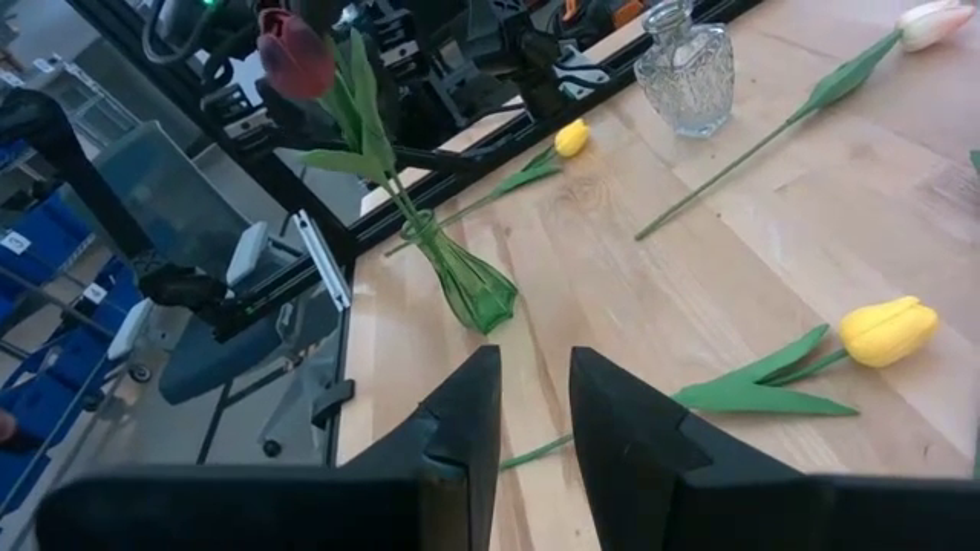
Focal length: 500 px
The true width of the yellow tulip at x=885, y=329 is 0.030 m.
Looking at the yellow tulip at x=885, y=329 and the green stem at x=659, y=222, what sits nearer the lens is the yellow tulip.
